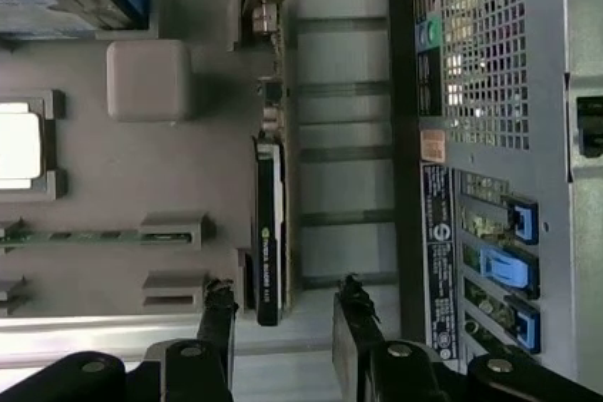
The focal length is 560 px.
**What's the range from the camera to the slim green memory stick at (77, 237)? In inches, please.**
12.7 in

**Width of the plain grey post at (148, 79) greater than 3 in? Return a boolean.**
false

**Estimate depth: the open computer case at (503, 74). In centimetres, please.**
22.3 cm

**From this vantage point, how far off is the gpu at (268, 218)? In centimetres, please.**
26.6 cm

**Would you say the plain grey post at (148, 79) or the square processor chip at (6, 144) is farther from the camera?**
the square processor chip

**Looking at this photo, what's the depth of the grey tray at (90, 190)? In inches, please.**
13.3 in

